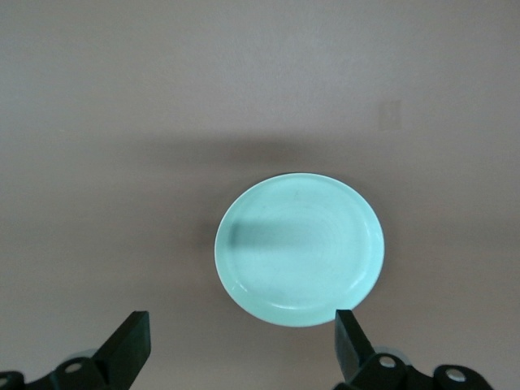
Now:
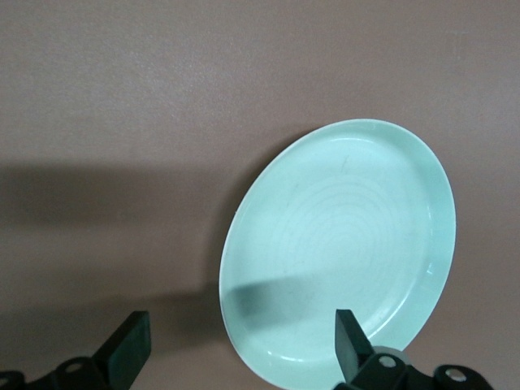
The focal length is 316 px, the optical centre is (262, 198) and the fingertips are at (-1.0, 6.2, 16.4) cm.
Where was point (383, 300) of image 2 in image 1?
[334, 281]
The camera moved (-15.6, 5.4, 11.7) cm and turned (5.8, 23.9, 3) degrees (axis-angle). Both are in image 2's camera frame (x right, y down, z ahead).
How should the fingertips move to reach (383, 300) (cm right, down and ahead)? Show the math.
In image 1: (334, 281)
Lens distortion: small
With the camera's turn undone = (334, 281) rotated by (-5.8, -23.9, -3) degrees = (206, 315)
Parallax in x = 206 − 383 = -177 px
Pixels from centre = 206 − 262 = -56 px
Depth = (focal length × move right − pixels from centre × move ahead) / parallax = (316 × (-15.6) − (-56) × 11.7) / (-177) = (-4929.6 − (-655.2)) / (-177) = -4274.4 / (-177) = 24.1 cm
Right of the camera = (x − centre x) × depth / focal length = (383 − 262) × 24.1 / 316 = 9.2 cm
Down from the camera = (y − centre y) × depth / focal length = (300 − 198) × 24.1 / 316 = 7.8 cm
Offset = (right, down, depth) − fingertips = (9.2, 7.8, 24.1) − (-1.0, 6.2, 16.4) = (10.2, 1.6, 7.7) cm
Between the fingers? no
